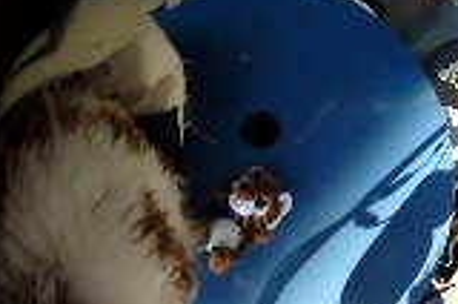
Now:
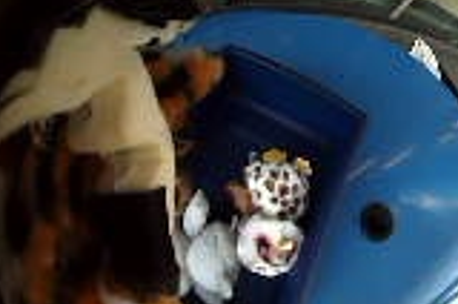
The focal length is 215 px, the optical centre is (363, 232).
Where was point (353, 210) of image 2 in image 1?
[234, 122]
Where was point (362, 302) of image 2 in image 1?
hidden
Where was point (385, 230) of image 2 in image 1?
[273, 133]
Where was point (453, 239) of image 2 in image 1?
[368, 129]
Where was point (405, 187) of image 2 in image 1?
[292, 89]
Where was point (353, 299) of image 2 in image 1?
hidden
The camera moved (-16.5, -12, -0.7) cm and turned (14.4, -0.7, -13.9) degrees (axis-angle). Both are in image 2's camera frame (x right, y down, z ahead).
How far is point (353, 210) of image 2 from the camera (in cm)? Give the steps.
Same point in image 1: (234, 122)
Lens distortion: too large to triangulate
Depth ~ 38.2 cm
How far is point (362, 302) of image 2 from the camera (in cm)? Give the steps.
Same point in image 1: hidden, so can't triangulate
Depth ~ 37.4 cm
